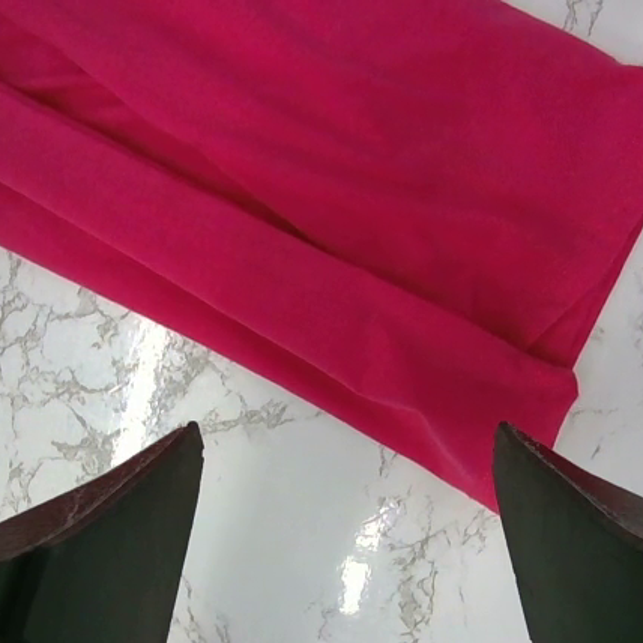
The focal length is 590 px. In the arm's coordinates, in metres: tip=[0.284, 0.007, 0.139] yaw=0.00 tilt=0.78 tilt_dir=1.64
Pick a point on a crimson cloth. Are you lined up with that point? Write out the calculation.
Crimson cloth: at (383, 202)
Spot straight below the gripper: (365, 389)
Offset right in the picture ≈ 0.008 m
Offset up in the picture ≈ 0.081 m
Picture right, in the arm's axes = (cos(yaw), sin(yaw)) = (cos(0.00), sin(0.00)) = (1.000, 0.000)
Picture up, in the arm's axes = (-sin(yaw), cos(yaw)) = (0.000, 1.000)
Move = offset right * picture right + offset up * picture up = 0.008 * (1.000, 0.000) + 0.081 * (0.000, 1.000) = (0.008, 0.081) m
New position = tip + move = (0.284, 0.007) + (0.008, 0.081) = (0.292, 0.088) m
Length of the move = sqrt(0.008^2 + 0.081^2) = 0.081 m
Lined up (within 0.02 m)? 0.081 >= 0.02, so no
